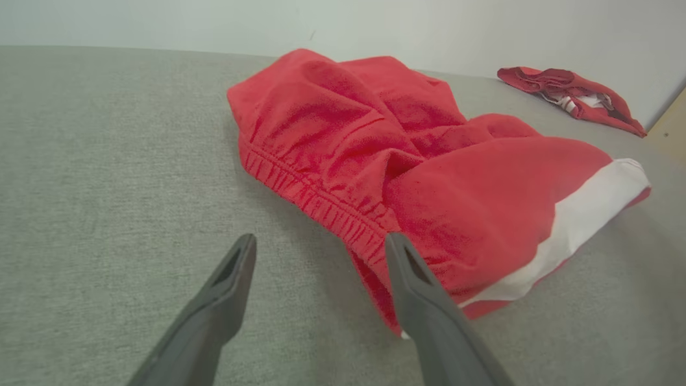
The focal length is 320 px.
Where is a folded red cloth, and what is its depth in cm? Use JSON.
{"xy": [570, 95], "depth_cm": 44.5}
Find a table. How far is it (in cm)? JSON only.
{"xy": [32, 183], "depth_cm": 17.9}
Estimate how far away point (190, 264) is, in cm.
16.6
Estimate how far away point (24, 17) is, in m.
0.46
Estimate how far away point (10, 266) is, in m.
0.15
